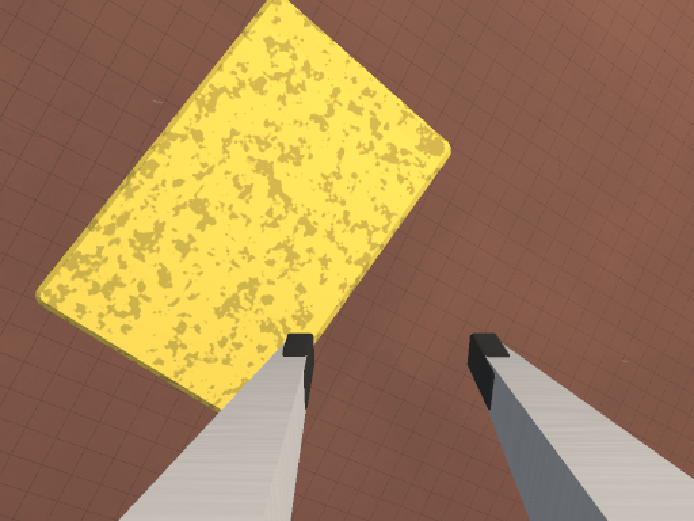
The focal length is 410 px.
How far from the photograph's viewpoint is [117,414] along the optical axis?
13.6 cm

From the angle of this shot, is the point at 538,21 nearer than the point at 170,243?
No

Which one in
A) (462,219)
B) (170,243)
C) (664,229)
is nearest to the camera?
(170,243)

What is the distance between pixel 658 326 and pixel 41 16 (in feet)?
0.860

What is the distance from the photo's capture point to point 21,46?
0.410ft

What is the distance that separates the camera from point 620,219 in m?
0.175

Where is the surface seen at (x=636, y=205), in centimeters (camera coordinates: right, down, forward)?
(12.5, -2.4, 17.7)

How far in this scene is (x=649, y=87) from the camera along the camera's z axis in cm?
17.5

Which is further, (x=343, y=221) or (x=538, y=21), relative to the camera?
(x=538, y=21)

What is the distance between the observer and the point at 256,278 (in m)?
0.118

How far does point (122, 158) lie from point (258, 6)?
6.9 cm

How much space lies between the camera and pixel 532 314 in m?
0.168

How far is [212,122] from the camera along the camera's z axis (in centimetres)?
11.3

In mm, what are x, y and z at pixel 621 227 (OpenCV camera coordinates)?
(118, -14, 176)

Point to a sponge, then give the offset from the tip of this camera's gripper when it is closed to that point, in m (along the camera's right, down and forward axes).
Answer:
[248, 210], offset (-0.040, -0.039, 0.004)

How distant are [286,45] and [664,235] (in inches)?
7.00

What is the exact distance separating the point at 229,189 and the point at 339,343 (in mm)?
70

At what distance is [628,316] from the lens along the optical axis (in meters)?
0.179
